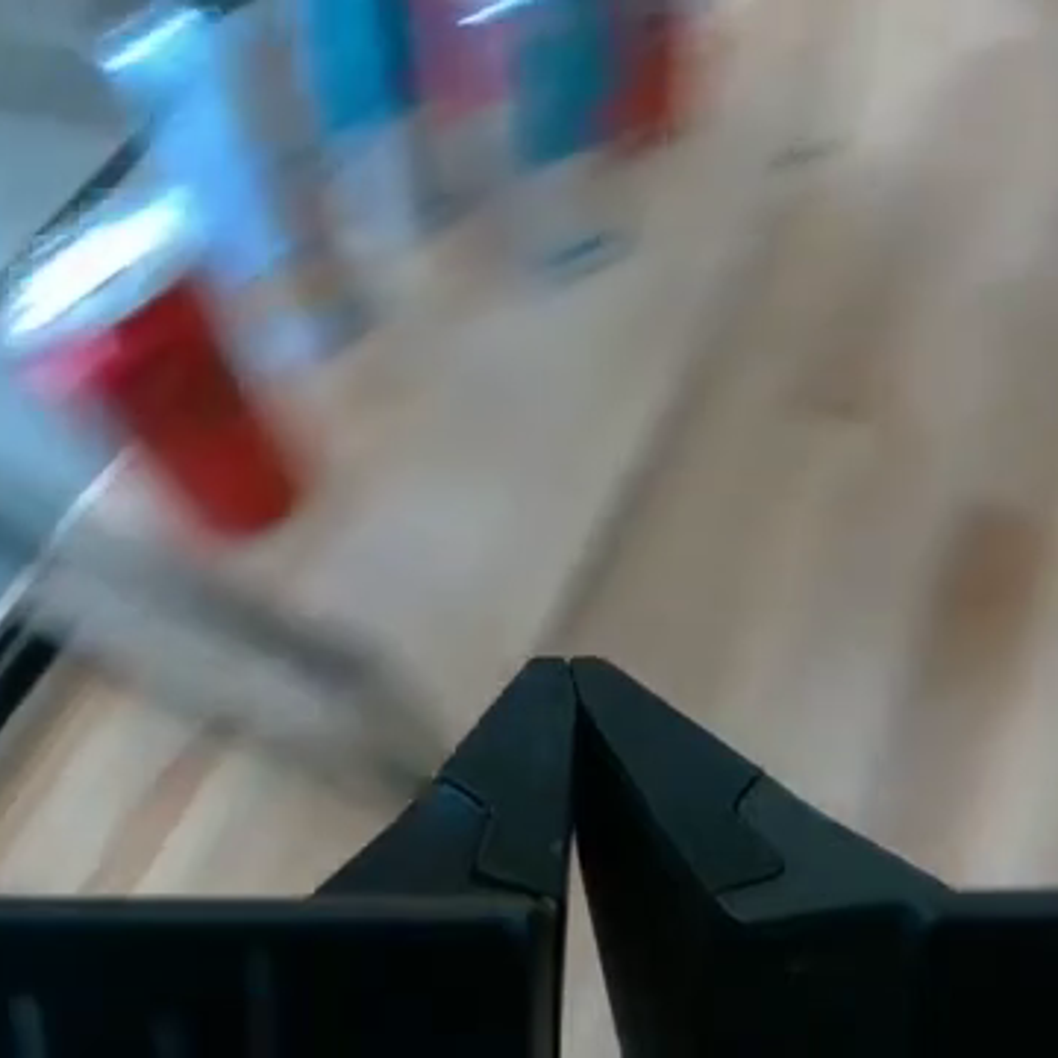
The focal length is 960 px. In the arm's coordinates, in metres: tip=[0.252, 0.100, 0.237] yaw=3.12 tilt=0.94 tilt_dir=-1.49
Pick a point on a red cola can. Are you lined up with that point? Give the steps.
Red cola can: at (110, 312)
Where the gripper would land if lowered vertically: (626, 1004)
Gap right in the image: about -0.128 m
Gap up in the image: about 0.159 m
Image right, in the arm's axes = (cos(yaw), sin(yaw)) = (cos(3.12), sin(3.12)) = (-1.000, 0.022)
Image up, in the arm's axes = (-sin(yaw), cos(yaw)) = (-0.022, -1.000)
Move = gap right * image right + gap up * image up = -0.128 * (-1.000, 0.022) + 0.159 * (-0.022, -1.000) = (0.125, -0.162) m
Goal = tip + move = (0.252, 0.100) + (0.125, -0.162) = (0.377, -0.062) m
Distance to move = sqrt(0.125^2 + (-0.162)^2) = 0.205 m
Lined up (within 0.02 m)? 0.205 >= 0.02, so no
